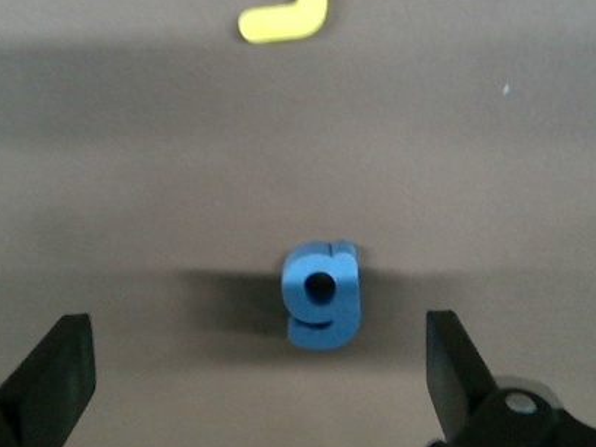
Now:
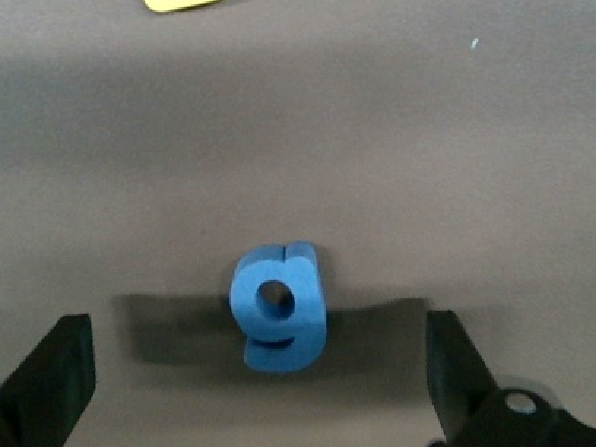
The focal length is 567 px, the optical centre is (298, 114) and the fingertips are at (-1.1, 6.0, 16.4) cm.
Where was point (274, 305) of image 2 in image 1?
[318, 291]
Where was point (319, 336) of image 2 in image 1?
[354, 320]
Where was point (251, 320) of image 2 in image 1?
[298, 304]
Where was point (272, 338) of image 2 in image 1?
[314, 320]
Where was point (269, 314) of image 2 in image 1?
[313, 300]
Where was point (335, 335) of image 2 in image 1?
[367, 316]
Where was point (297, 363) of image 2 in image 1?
[333, 341]
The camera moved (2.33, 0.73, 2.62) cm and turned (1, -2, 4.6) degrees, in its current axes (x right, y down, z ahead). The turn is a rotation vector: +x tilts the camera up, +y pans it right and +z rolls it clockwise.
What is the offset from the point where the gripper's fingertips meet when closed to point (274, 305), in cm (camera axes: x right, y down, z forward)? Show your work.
Same point in image 1: (318, 291)
Lens distortion: small
Without the rotation = (318, 291) rotated by (-1, 2, -4.6) degrees = (353, 299)
Disparity in x = 353 - 274 = 79 px
Pixels from centre = 353 - 298 = 55 px
Depth = (focal length * move right - pixels from centre * move ahead) / disparity = (567 * 2.33 - 55 * 2.62) / 79 = (1321.11 - 144.1) / 79 = 1177.01 / 79 = 14.9 cm
Right of the camera = (x - centre x) * depth / focal length = (274 - 298) * 14.9 / 567 = -0.6 cm
Down from the camera = (y - centre y) * depth / focal length = (305 - 114) * 14.9 / 567 = 5.0 cm
From the fingertips = (right, down, depth) - fingertips = (-0.6, 5.0, 14.9) - (-1.1, 6.0, 16.4) = (0.5, -1.0, -1.5) cm
Between the fingers? maybe
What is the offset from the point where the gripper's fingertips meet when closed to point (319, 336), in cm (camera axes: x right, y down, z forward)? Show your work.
Same point in image 1: (354, 320)
Lens distortion: small
Without the rotation = (354, 320) rotated by (-1, 2, -4.6) degrees = (391, 326)
Disparity in x = 391 - 319 = 72 px
Pixels from centre = 391 - 298 = 93 px
Depth = (focal length * move right - pixels from centre * move ahead) / disparity = (567 * 2.33 - 93 * 2.62) / 72 = (1321.11 - 243.66) / 72 = 1077.45 / 72 = 15.0 cm
Right of the camera = (x - centre x) * depth / focal length = (319 - 298) * 15.0 / 567 = 0.6 cm
Down from the camera = (y - centre y) * depth / focal length = (336 - 114) * 15.0 / 567 = 5.9 cm
From the fingertips = (right, down, depth) - fingertips = (0.6, 5.9, 15.0) - (-1.1, 6.0, 16.4) = (1.7, -0.1, -1.4) cm
Between the fingers? yes
